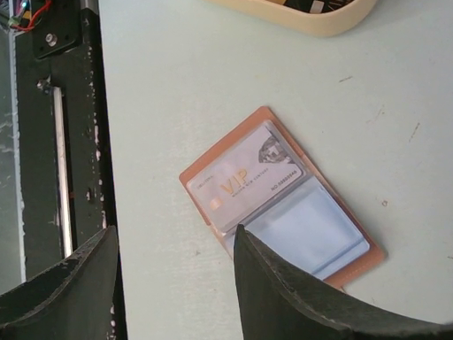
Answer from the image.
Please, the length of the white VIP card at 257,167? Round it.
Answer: I'd guess 9 cm.
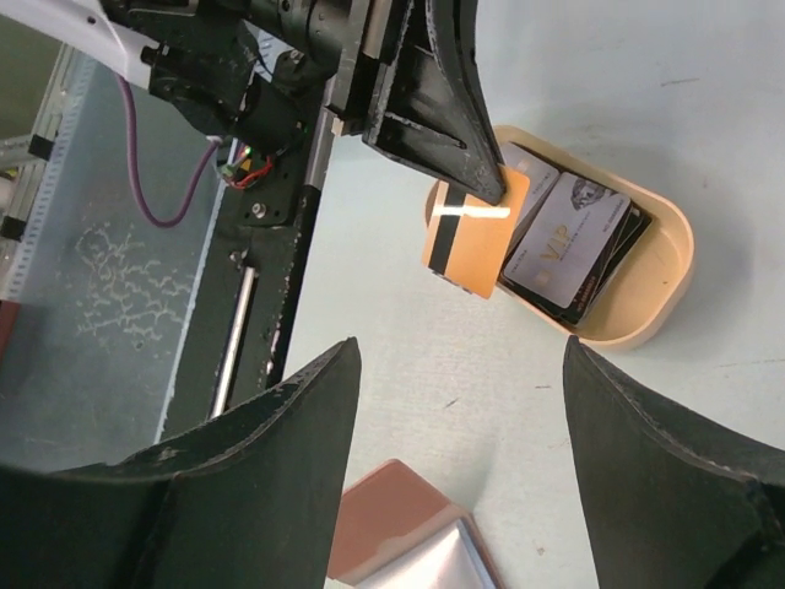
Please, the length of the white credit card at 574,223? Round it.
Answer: I'd guess 8 cm.
